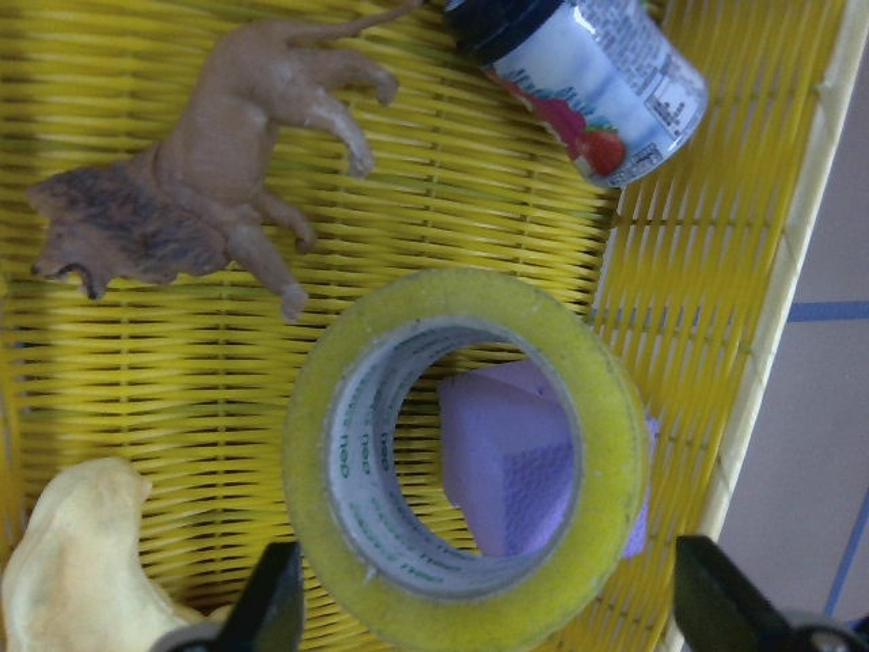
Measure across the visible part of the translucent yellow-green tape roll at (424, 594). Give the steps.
Real size ≈ 10.8 cm
Edges: (284, 460), (645, 460)
Size in pixels = 645 - 284 = 361 px
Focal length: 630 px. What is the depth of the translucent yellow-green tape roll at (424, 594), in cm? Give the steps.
Depth = focal length × real size / size in pixels = 630 × 10.8 / 361 = 18.8 cm
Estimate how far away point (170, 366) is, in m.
0.218
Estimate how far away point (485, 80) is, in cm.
22.1
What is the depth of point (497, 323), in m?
0.181
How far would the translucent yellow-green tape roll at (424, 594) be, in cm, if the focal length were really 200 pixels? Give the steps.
Depth = focal length × real size / size in pixels = 200 × 10.8 / 361 = 6.0 cm
